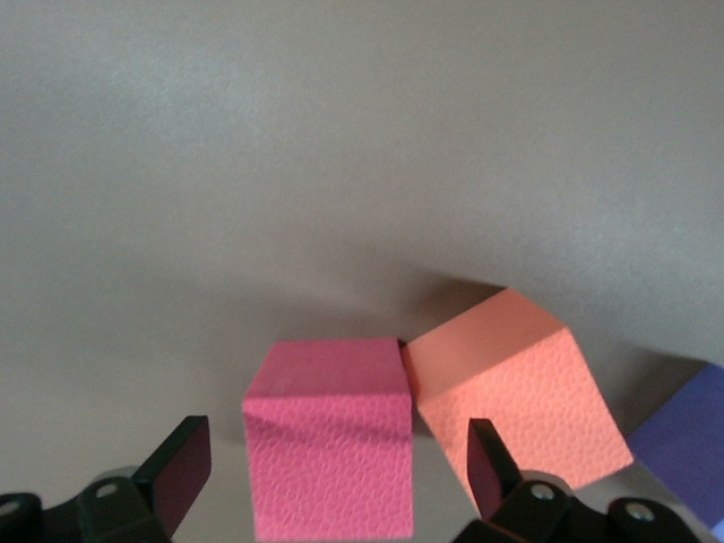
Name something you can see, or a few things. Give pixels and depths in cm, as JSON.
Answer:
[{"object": "orange cube", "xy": [520, 390], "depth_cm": 15.3}, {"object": "red cube", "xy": [328, 454], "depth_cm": 15.7}]

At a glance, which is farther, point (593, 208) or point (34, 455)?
point (34, 455)

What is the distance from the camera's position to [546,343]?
14.9 centimetres

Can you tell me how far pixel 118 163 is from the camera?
197 millimetres

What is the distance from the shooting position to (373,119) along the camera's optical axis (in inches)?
7.62

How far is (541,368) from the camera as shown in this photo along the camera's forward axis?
15.1 centimetres

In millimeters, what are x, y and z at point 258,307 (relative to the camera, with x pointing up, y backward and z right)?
(-15, -211, -51)

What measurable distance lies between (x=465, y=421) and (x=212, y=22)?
19.1 cm

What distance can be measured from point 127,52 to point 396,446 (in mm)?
197

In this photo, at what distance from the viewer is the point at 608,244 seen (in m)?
0.205

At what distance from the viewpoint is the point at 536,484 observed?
107 millimetres

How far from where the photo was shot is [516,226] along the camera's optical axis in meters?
0.203

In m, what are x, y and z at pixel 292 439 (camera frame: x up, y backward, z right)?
(-0.058, -0.156, -0.026)

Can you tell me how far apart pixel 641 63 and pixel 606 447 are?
161mm

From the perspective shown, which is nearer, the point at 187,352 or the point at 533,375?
the point at 533,375

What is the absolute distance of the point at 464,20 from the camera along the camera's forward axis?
0.609 feet

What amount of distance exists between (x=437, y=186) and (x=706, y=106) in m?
0.124

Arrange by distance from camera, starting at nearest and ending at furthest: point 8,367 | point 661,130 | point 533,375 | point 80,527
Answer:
point 80,527, point 533,375, point 661,130, point 8,367
